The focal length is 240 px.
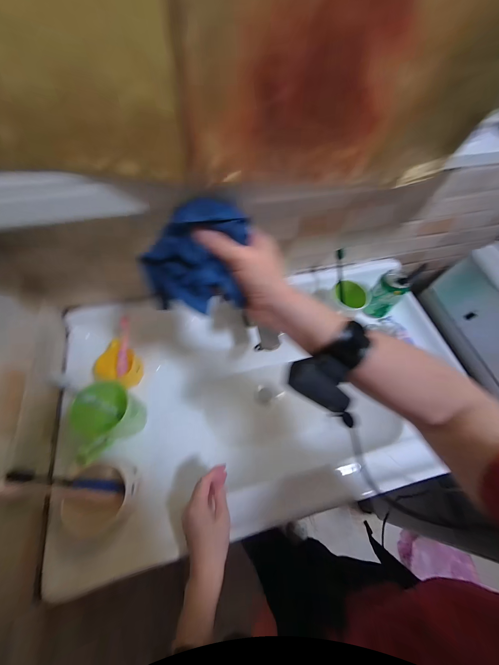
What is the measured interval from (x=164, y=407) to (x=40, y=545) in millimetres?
252

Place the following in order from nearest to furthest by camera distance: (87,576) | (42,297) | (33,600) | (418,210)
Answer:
1. (33,600)
2. (87,576)
3. (42,297)
4. (418,210)

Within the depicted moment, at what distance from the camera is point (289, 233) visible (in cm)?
47.7

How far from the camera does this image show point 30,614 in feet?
1.001

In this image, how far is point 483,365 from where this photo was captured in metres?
0.487

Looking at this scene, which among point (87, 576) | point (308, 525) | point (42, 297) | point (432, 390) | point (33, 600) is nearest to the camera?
point (432, 390)

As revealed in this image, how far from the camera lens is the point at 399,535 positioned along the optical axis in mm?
1057

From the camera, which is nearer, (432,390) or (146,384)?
(432,390)

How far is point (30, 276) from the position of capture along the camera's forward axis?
1.357 feet

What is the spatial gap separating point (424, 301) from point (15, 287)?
836mm

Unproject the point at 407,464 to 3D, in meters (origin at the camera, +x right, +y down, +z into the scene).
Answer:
(0.290, 0.242, 0.442)

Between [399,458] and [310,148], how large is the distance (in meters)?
0.553

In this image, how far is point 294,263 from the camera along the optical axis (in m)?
0.588

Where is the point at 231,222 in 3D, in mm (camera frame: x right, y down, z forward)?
(-17, -107, 234)

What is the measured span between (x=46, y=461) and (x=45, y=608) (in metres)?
0.182

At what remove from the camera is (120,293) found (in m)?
0.467

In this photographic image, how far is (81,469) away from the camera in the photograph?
348mm

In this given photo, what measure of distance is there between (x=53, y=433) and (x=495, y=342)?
2.686ft

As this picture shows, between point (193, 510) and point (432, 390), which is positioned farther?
point (193, 510)

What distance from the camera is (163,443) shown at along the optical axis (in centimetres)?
50.1

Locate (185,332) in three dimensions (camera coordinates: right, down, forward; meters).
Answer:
(-0.146, 0.000, 0.551)

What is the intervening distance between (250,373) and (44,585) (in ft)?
1.531

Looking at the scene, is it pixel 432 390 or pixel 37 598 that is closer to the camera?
pixel 432 390
